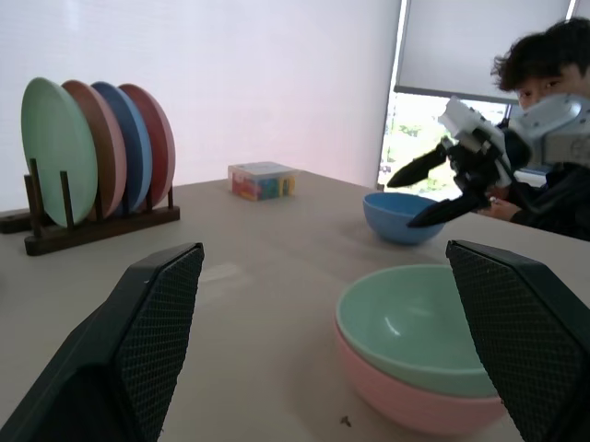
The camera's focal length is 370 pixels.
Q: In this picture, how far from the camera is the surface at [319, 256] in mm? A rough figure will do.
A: 493
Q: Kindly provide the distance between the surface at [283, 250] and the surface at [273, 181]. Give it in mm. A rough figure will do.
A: 288
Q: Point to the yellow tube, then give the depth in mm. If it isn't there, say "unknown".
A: unknown
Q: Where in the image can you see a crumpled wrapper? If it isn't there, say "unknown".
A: unknown
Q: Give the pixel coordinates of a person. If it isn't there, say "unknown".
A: [543, 63]
